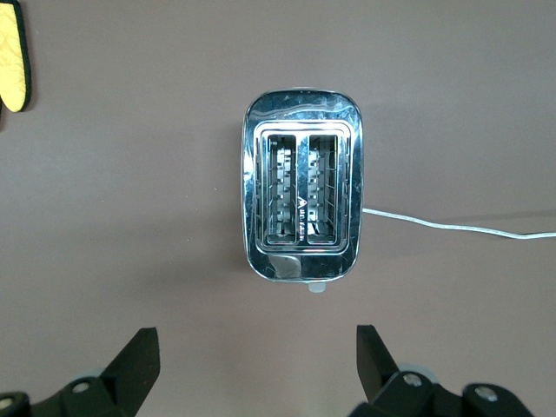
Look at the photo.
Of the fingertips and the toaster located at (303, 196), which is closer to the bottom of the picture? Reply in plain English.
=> The fingertips are closer to the bottom edge than the toaster located at (303, 196).
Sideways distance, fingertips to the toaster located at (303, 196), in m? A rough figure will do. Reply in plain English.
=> The lateral offset of the toaster located at (303, 196) from the gripper fingertips is 0.04 m right.
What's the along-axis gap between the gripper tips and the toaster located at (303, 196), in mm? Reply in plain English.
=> The forward distance from the fingertips along the approach axis to the toaster located at (303, 196) is 270 mm.
